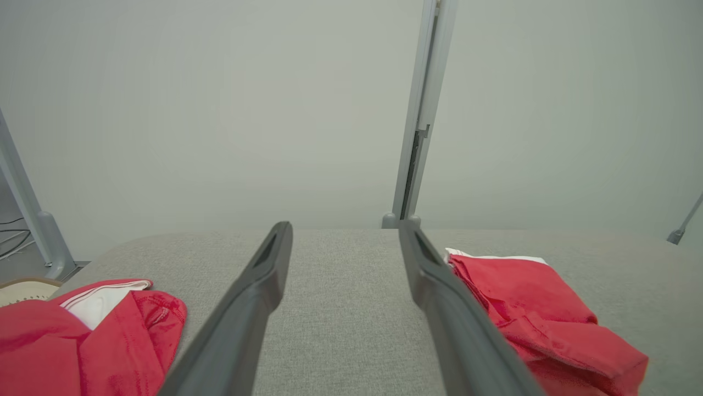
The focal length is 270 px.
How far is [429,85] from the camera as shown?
66.0 centimetres

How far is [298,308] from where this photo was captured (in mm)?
288

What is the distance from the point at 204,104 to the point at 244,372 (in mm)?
714

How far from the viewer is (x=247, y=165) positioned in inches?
27.69

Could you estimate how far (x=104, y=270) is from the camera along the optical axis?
1.140 ft

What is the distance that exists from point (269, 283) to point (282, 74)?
25.62 inches

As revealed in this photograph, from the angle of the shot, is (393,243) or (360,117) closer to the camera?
(393,243)

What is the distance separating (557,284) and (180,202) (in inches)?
32.46

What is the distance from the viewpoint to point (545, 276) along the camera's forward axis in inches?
10.84

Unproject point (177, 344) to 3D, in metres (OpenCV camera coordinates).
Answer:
(-0.158, 0.121, 0.236)

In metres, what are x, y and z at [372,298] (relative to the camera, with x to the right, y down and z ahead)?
(0.023, 0.102, 0.308)

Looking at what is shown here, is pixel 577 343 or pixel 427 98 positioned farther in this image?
pixel 427 98

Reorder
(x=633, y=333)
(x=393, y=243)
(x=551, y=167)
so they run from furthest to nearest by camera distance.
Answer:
(x=551, y=167), (x=393, y=243), (x=633, y=333)

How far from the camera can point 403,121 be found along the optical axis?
696mm

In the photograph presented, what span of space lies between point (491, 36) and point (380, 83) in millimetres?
280

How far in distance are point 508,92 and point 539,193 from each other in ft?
1.11

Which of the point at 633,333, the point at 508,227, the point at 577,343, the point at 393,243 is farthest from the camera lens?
the point at 508,227

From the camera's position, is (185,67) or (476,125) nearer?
(185,67)

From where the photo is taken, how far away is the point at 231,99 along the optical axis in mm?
629

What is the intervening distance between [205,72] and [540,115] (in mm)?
845

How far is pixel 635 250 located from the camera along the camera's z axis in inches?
18.39

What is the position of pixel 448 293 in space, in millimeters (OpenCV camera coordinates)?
(26, 22, 72)

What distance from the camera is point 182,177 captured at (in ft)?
2.29
